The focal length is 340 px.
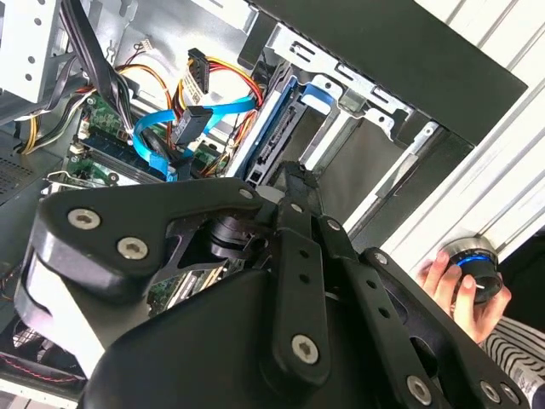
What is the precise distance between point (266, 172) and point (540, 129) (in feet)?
1.047

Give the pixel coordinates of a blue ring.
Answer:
(465, 261)

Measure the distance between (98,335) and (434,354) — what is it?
0.087m

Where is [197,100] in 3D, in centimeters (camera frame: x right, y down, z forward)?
(-4.7, -6.6, 21.7)

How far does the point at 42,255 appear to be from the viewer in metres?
0.066

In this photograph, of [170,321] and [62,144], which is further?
[62,144]

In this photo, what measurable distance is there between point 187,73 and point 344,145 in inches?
7.71

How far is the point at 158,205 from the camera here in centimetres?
8.6

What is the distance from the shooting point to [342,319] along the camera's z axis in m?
0.086

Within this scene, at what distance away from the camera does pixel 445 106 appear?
0.168 metres

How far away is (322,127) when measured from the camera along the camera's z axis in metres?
0.197

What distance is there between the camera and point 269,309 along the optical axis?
72 millimetres

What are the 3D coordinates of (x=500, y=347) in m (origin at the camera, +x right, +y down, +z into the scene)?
(0.465, 0.293, 0.677)

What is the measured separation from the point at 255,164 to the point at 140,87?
0.193 meters

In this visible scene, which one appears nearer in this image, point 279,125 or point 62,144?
point 279,125

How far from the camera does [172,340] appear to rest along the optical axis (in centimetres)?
6.0

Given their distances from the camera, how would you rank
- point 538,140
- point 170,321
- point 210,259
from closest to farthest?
1. point 170,321
2. point 210,259
3. point 538,140

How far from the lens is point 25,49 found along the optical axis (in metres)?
0.172
